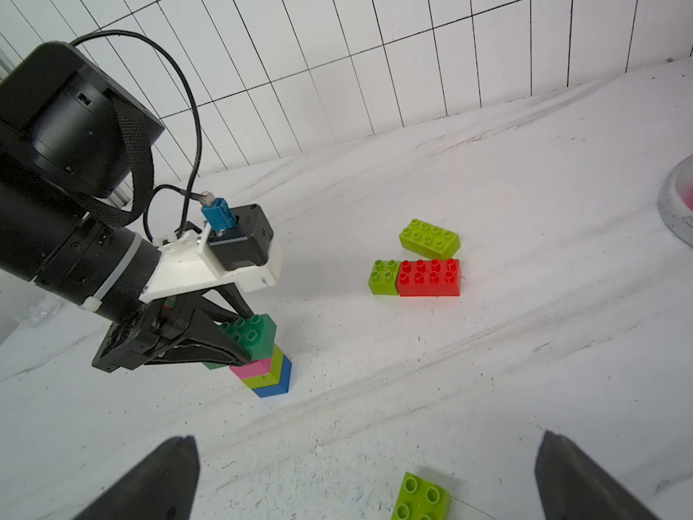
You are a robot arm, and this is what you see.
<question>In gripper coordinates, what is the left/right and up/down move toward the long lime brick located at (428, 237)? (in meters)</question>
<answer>Right 0.070 m, then down 0.082 m.</answer>
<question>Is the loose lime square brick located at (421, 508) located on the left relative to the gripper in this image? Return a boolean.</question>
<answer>False</answer>
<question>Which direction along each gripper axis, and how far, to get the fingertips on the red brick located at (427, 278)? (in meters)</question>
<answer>Right 0.062 m, then down 0.103 m, then forward 0.261 m.</answer>
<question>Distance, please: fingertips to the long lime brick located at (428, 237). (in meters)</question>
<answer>About 0.331 m.</answer>
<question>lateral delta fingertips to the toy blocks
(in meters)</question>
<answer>Left 0.092 m.</answer>
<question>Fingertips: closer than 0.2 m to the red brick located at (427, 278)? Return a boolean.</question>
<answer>False</answer>
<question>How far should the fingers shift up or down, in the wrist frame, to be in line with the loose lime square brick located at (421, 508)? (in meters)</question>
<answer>Down 0.167 m.</answer>
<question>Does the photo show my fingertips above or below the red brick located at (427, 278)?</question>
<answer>Below.</answer>
